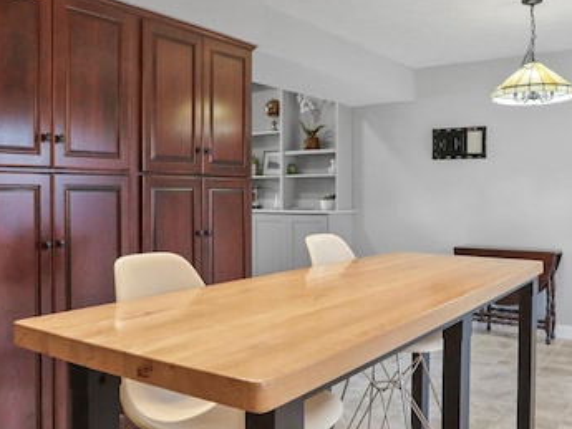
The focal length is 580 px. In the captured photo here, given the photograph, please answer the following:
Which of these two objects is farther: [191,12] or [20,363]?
[191,12]

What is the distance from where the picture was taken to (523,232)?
520cm

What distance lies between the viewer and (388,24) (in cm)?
420

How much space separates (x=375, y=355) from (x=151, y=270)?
864 mm

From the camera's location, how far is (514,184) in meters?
5.23

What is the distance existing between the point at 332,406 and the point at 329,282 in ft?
1.37

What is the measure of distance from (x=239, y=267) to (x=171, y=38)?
136 centimetres

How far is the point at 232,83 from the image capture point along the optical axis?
342cm

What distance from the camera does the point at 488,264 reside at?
93.8 inches

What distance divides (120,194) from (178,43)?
88cm

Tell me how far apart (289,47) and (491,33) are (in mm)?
1627

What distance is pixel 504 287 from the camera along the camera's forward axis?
6.27 feet

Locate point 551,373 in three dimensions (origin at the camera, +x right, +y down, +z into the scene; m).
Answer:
(1.80, 1.08, 4.02)

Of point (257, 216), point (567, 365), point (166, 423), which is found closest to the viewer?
point (166, 423)

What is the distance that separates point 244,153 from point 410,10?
153 centimetres

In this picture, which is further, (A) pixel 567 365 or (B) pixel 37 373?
(A) pixel 567 365

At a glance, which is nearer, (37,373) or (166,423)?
(166,423)

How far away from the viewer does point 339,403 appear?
1.59 metres

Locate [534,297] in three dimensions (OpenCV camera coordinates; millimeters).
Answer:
(973, 322, 2300)

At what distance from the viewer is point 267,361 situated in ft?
3.09

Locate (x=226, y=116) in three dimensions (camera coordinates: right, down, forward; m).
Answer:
(-0.35, -0.57, 3.38)

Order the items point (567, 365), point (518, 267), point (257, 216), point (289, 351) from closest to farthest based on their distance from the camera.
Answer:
point (289, 351), point (518, 267), point (567, 365), point (257, 216)

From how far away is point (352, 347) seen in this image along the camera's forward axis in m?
1.05
